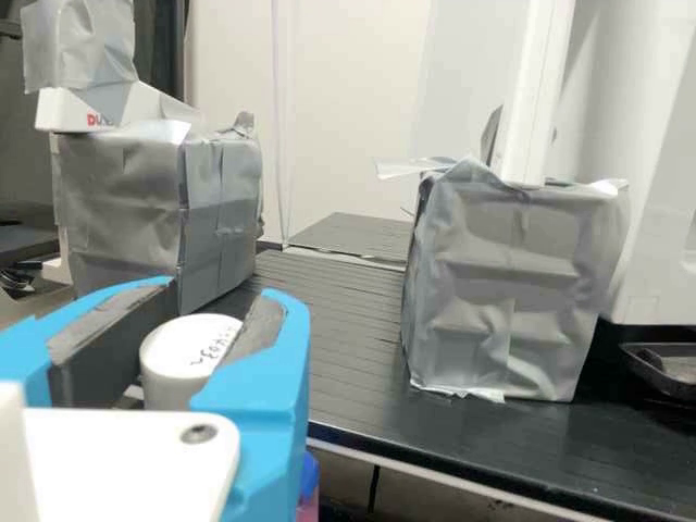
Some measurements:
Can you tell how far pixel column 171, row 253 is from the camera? That's 29.2 cm.
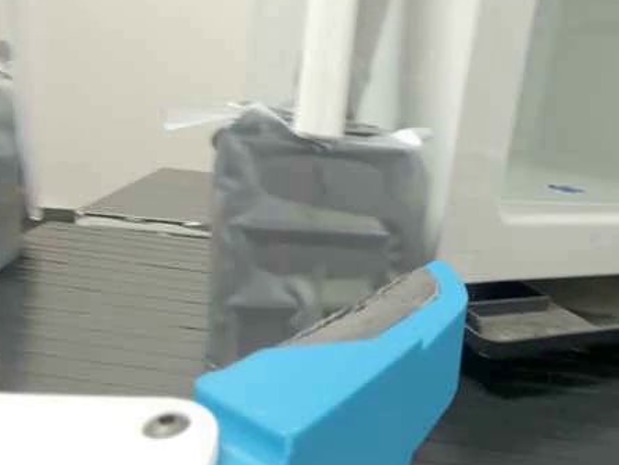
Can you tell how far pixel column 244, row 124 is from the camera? That's 24.9 cm.
